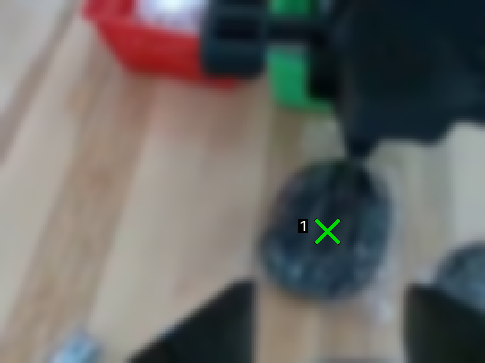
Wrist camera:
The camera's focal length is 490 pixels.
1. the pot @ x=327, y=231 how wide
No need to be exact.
73 mm
